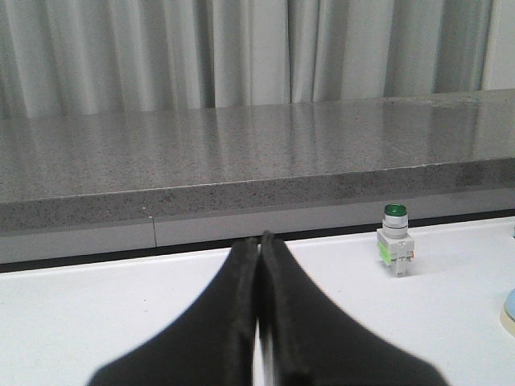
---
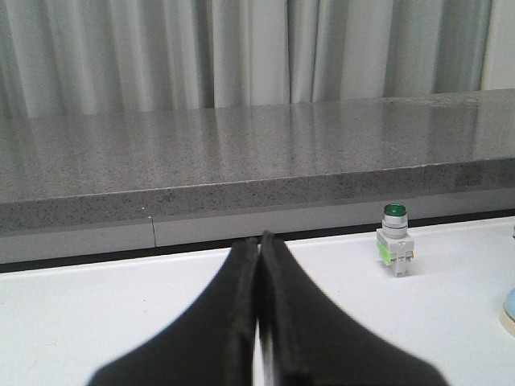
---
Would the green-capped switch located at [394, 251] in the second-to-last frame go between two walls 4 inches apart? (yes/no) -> yes
